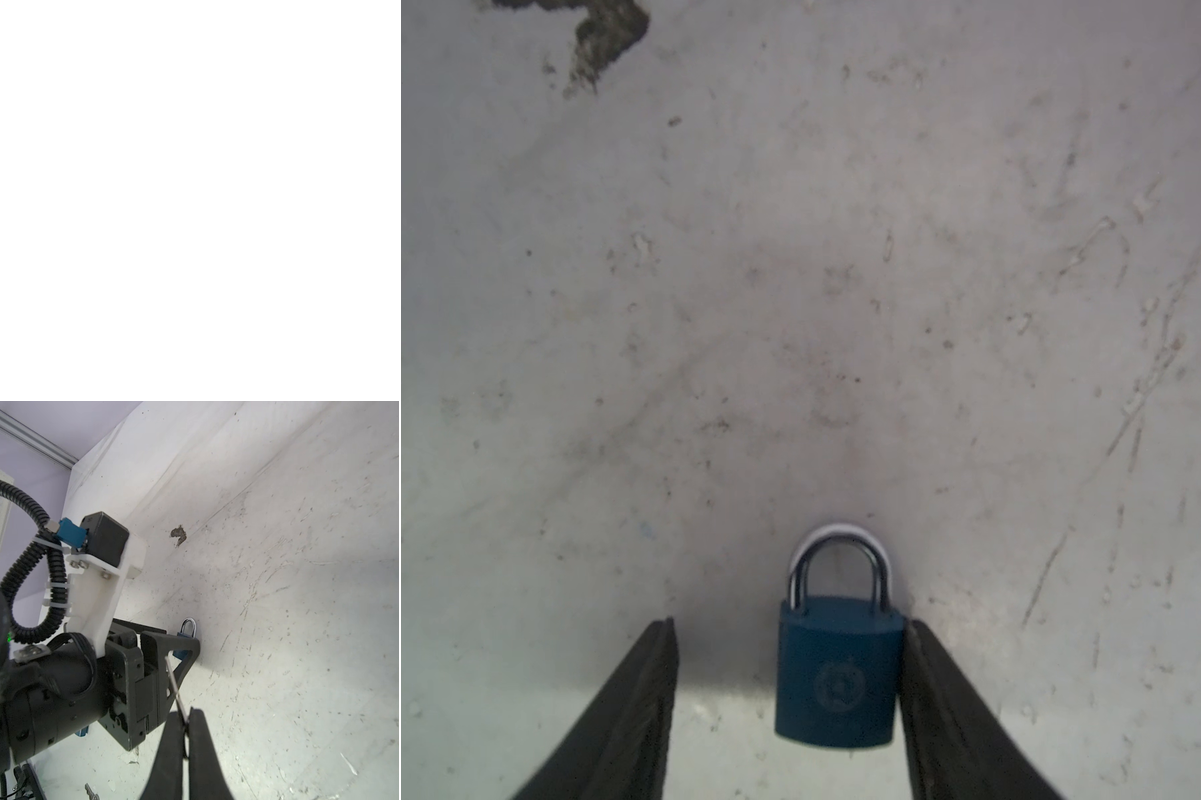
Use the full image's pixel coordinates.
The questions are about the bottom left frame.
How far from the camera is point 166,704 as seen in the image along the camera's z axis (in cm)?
17.1

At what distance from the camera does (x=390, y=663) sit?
144 mm

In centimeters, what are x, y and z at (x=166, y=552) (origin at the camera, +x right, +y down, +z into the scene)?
(-4.5, -6.0, 29.2)

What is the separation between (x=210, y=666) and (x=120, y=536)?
0.139 meters

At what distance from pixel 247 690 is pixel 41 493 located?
2.489 feet

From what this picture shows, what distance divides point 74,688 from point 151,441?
379mm

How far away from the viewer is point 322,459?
7.37 inches

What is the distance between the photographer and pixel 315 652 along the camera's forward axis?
0.169m

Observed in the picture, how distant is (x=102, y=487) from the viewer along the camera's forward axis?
0.468 metres

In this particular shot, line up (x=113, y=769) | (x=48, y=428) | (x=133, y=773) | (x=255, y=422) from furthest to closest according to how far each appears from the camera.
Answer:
(x=48, y=428)
(x=113, y=769)
(x=133, y=773)
(x=255, y=422)

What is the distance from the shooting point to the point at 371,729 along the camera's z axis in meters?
0.144

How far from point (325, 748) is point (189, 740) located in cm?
12.5

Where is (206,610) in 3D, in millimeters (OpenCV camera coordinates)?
(7, 9, 235)

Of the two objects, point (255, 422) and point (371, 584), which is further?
point (255, 422)

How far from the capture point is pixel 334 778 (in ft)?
0.495

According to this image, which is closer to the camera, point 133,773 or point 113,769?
point 133,773

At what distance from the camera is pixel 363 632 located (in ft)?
0.504

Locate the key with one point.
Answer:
(174,689)
